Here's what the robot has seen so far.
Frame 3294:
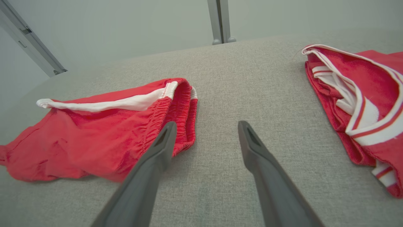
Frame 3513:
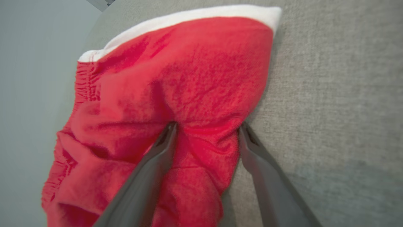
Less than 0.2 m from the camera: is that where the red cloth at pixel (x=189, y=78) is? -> Yep
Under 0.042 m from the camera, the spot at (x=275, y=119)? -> Nope
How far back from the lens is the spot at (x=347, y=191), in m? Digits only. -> 0.064
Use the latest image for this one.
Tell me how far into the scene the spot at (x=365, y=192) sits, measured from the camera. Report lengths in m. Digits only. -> 0.060
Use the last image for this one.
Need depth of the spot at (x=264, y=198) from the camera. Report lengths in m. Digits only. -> 0.066
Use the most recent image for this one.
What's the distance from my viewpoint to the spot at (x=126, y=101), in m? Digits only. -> 0.093
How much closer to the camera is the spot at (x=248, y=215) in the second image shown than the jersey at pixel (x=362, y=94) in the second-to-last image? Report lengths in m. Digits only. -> 0.069
